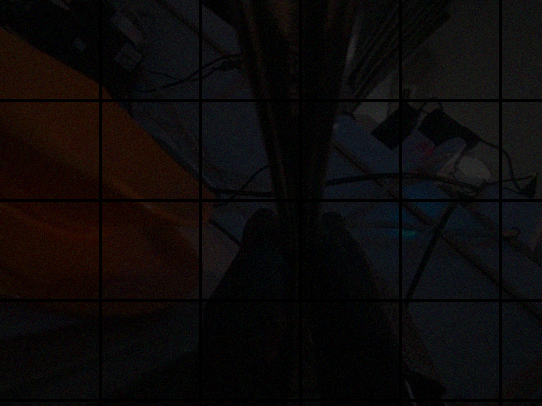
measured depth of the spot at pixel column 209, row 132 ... 51.8 cm.
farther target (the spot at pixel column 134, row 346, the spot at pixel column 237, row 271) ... The spot at pixel column 134, row 346.
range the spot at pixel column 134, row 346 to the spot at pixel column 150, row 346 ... 1.2 cm.
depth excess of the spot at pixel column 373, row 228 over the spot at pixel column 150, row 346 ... 24.7 cm.
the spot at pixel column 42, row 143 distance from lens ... 12.8 cm.
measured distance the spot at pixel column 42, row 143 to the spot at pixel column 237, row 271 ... 10.7 cm.
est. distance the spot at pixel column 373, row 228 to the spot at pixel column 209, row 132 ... 28.0 cm.
